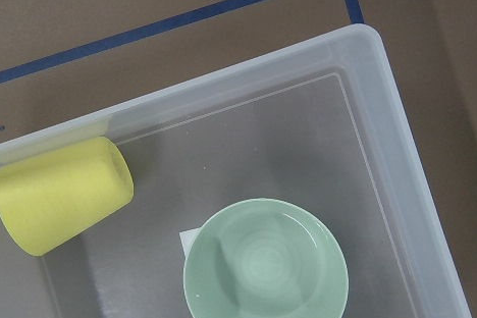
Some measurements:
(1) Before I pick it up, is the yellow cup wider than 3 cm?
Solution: Yep
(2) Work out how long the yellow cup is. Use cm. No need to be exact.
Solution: 10
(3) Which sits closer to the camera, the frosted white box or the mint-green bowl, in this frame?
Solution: frosted white box
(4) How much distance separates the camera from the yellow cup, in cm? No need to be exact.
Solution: 34
